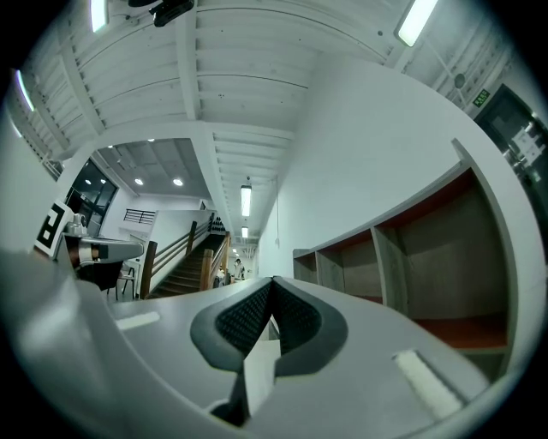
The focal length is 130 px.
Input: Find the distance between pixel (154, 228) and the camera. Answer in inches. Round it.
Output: 91 in
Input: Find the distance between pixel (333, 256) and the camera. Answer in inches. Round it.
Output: 22 in
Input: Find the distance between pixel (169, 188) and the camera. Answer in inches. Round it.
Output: 234 in
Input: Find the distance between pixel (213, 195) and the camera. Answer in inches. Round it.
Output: 98 in
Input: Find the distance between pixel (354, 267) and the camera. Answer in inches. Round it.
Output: 18 in
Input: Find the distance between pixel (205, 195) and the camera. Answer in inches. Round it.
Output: 251 in
